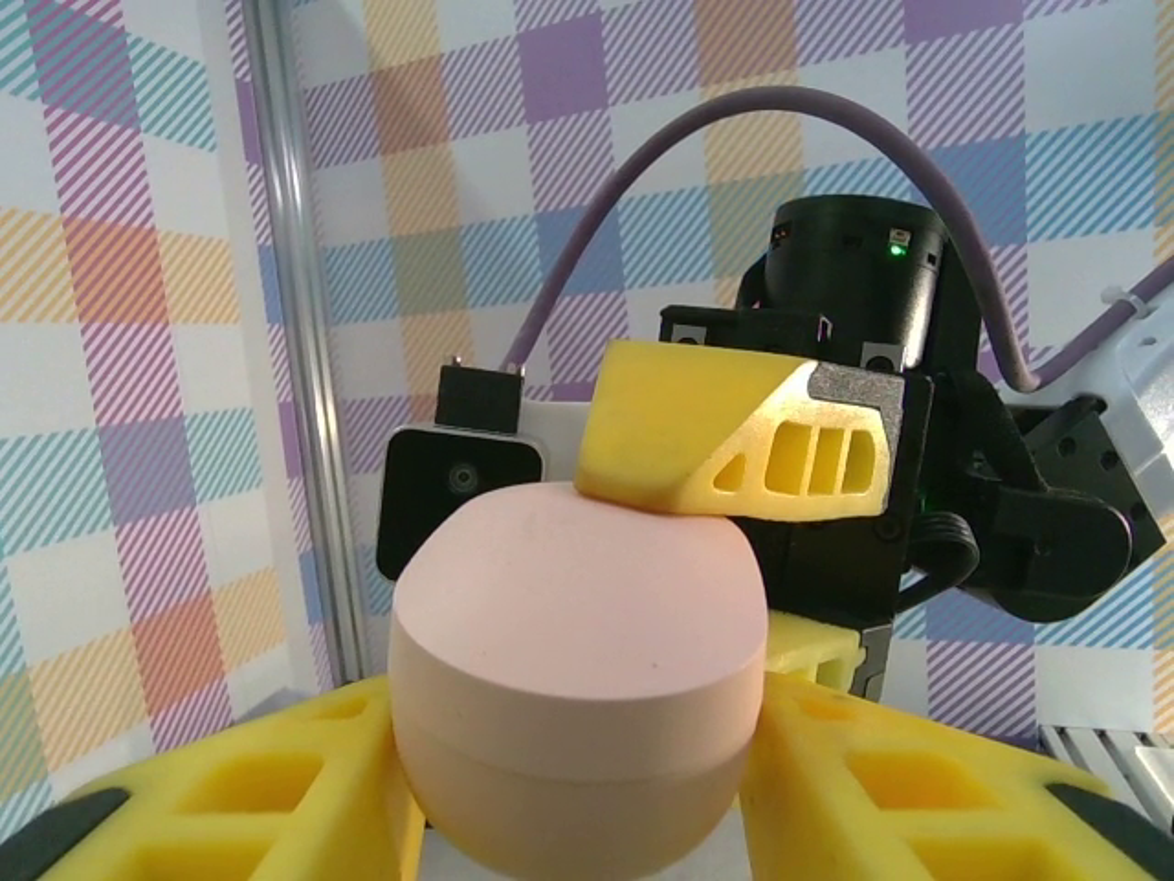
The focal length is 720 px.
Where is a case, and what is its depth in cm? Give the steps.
Location: (578, 643)
Opposite edges: (391, 681), (762, 681)
Apparent size = 762 - 391 = 371 px
Real size: about 3.6 cm
Distance = focal length * real size / apparent size = 720 * 3.6 / 371 = 7.0 cm
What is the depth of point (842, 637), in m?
0.134
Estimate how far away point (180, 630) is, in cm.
67.8
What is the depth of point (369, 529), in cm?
86.7
